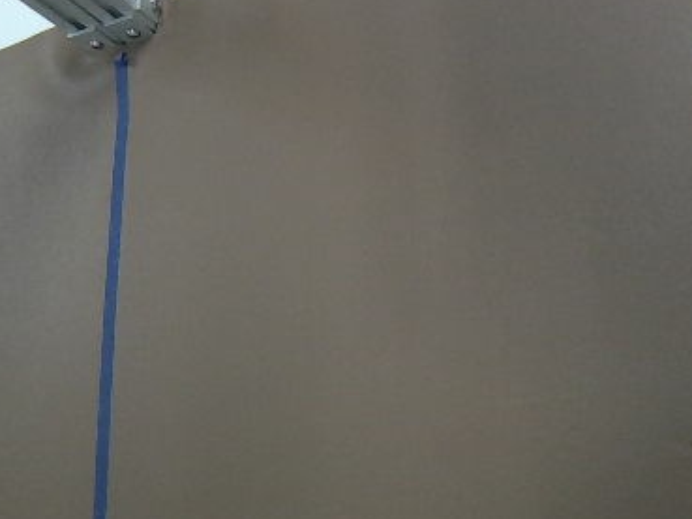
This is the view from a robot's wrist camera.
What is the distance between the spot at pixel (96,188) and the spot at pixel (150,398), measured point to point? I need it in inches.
6.5 in
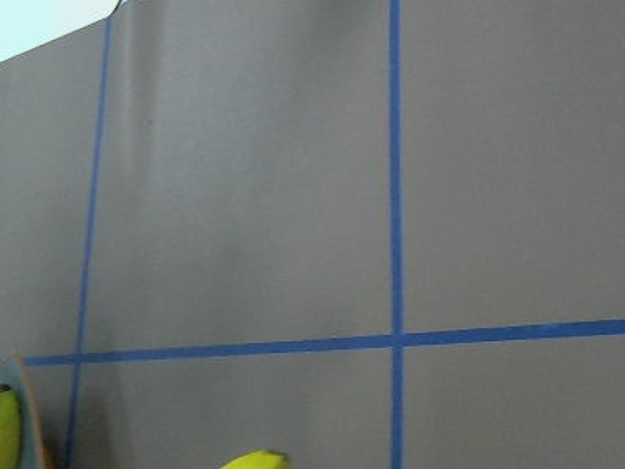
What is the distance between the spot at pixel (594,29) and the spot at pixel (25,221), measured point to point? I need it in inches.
27.5 in
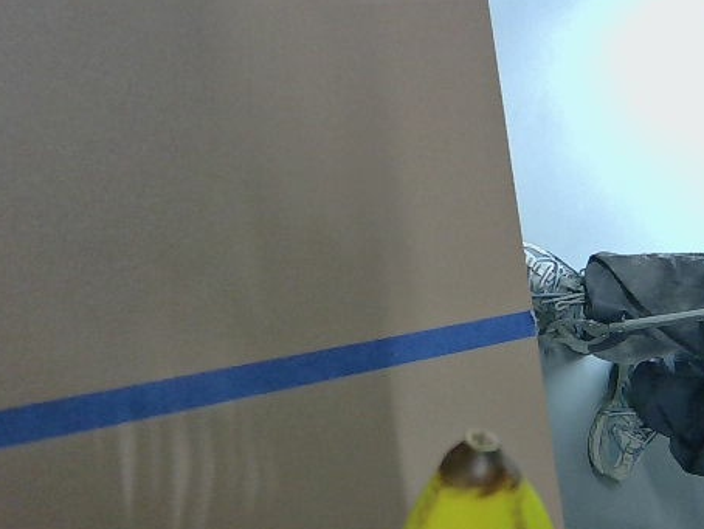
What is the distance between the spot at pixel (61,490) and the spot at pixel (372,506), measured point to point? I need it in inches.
3.7 in
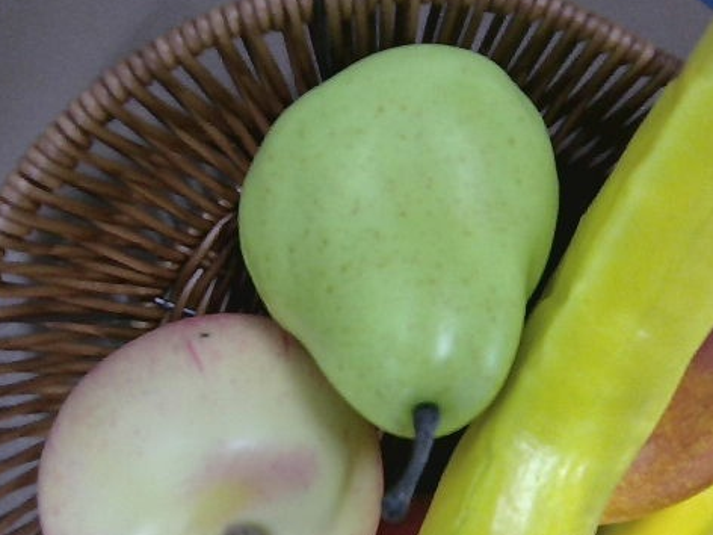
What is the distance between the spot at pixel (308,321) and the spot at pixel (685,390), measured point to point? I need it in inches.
3.9 in
